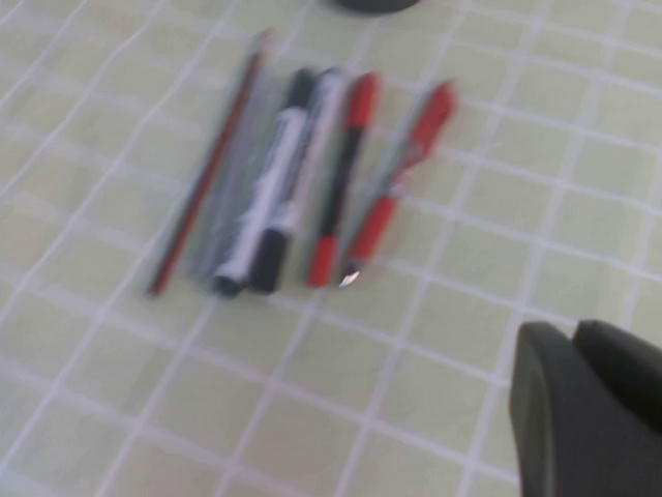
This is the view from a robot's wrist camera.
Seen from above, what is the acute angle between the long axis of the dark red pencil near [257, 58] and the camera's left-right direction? 77 deg
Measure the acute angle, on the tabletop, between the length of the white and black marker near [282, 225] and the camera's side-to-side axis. 76 deg
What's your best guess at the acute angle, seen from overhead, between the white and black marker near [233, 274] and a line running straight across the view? 75 deg
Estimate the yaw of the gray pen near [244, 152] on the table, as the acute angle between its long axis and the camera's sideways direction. 81 deg
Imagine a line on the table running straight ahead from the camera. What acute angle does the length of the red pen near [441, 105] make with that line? 32 deg
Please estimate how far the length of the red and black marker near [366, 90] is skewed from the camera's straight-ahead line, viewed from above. 16 deg
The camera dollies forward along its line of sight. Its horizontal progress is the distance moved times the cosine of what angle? 59 deg
